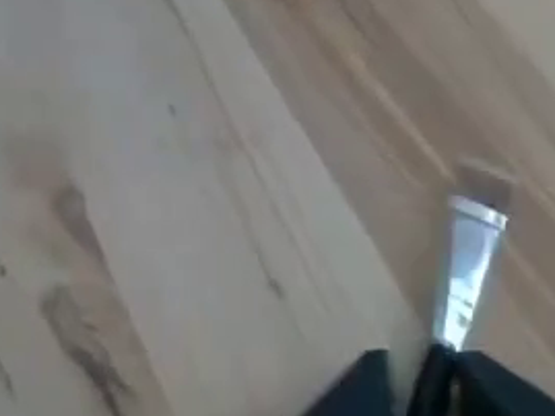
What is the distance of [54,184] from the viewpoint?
116 mm

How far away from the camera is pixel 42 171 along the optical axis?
0.117 metres

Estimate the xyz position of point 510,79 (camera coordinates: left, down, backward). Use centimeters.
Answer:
(-4.5, -2.5, -12.7)

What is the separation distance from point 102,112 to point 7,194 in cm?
2.1

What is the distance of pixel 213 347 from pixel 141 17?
0.068 meters

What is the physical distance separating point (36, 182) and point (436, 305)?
0.068 meters

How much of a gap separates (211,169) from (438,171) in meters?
0.039

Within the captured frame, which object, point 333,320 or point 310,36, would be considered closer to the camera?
point 333,320

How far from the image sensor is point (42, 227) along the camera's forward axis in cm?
11.2

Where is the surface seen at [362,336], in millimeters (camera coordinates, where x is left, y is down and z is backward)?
(-13, 20, -101)

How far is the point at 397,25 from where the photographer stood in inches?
5.27

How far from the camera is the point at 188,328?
10.3 centimetres

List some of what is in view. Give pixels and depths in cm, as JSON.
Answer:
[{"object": "thin brush", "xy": [459, 293], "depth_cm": 10.4}]

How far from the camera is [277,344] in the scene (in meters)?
0.101

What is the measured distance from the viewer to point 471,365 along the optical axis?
3.72 inches

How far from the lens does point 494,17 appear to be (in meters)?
0.136

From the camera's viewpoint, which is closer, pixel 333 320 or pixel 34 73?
pixel 333 320
